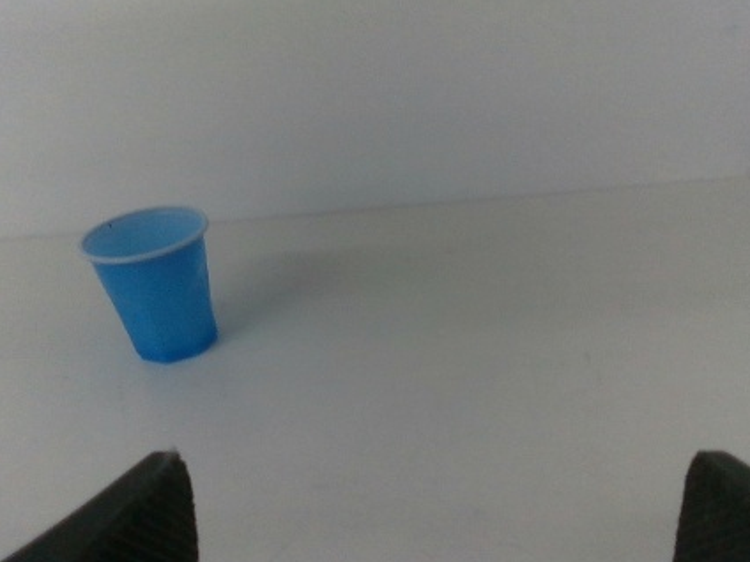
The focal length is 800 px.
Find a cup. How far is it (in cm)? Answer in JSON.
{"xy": [156, 287], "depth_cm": 44.2}
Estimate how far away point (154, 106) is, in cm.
60.9
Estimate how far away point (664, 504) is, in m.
0.33
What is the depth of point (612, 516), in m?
0.33
